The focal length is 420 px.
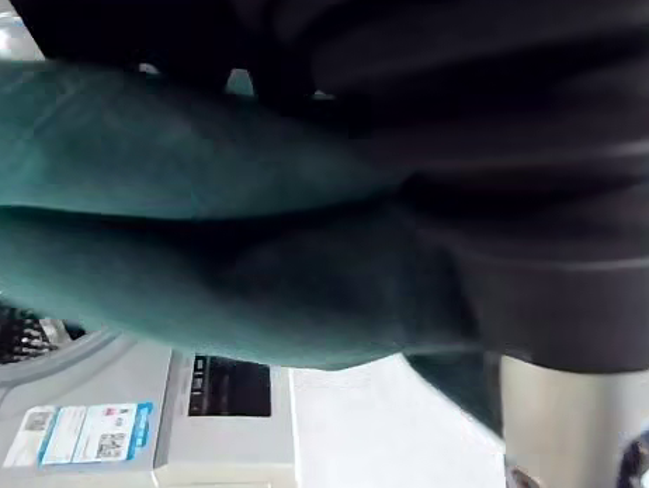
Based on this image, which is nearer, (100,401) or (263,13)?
(263,13)

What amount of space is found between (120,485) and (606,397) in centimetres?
40.1

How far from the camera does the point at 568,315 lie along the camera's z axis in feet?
0.231

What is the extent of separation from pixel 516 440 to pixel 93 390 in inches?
16.05

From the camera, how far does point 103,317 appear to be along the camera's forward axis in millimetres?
75

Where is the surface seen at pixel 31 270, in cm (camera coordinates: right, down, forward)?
(-5.2, 0.5, 7.0)

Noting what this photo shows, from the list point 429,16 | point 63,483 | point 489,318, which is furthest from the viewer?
point 63,483

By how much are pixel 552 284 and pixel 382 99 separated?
0.039m

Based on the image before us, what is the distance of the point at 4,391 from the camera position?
390mm

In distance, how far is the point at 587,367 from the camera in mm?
74

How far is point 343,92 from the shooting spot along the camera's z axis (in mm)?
67

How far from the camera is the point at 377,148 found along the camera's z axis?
0.230ft

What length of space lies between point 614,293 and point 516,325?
16 mm

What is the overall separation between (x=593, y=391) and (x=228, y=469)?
1.120 feet

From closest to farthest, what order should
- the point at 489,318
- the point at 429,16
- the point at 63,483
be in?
the point at 429,16
the point at 489,318
the point at 63,483

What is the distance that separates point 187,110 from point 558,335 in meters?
0.072

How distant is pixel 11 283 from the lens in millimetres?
70

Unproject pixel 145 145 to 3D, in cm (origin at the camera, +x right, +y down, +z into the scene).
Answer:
(-3.1, -1.7, 7.2)

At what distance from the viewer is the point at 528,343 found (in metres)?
0.078

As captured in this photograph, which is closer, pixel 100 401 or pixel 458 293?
pixel 458 293

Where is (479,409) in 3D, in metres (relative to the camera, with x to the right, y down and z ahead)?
(0.035, 0.037, 0.096)

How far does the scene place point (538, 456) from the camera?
0.093m

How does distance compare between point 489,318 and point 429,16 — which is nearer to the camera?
point 429,16
